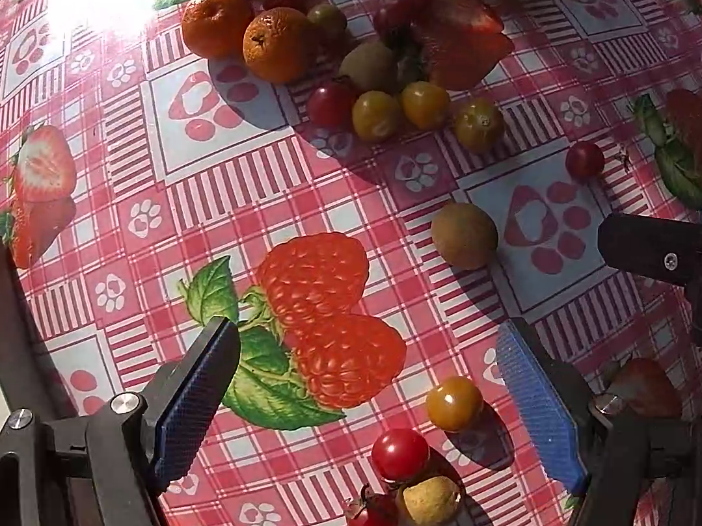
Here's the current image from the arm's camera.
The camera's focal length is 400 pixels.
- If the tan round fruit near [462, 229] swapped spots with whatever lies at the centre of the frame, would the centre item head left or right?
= right
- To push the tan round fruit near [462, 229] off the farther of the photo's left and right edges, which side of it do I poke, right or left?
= right
